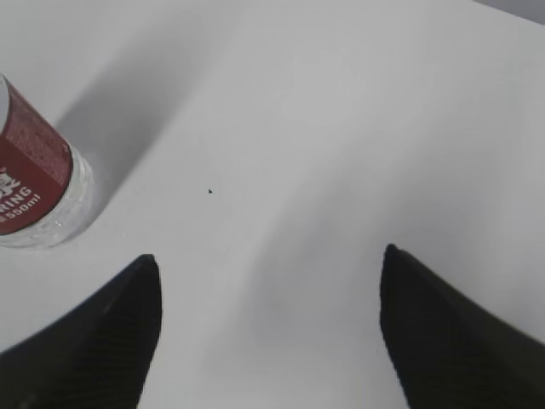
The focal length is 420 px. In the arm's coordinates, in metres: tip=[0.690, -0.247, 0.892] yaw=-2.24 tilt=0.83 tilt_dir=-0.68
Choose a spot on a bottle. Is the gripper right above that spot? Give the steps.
Bottle: pixel (46, 178)
Where the gripper would land: (263, 317)
Offset right in the picture: about -0.102 m
Offset up in the picture: about 0.058 m
Picture right, in the arm's axes = (cos(yaw), sin(yaw)) = (cos(-2.24), sin(-2.24)) = (-0.620, -0.784)
Picture up, in the arm's axes = (-sin(yaw), cos(yaw)) = (0.784, -0.620)
Move = offset right * picture right + offset up * picture up = -0.102 * (-0.620, -0.784) + 0.058 * (0.784, -0.620) = (0.109, 0.044) m
Target = tip + move = (0.690, -0.247) + (0.109, 0.044) = (0.799, -0.203) m
Distance to move = sqrt(0.109^2 + 0.044^2) = 0.118 m
Lined up (within 0.02 m)? 0.118 >= 0.02, so no
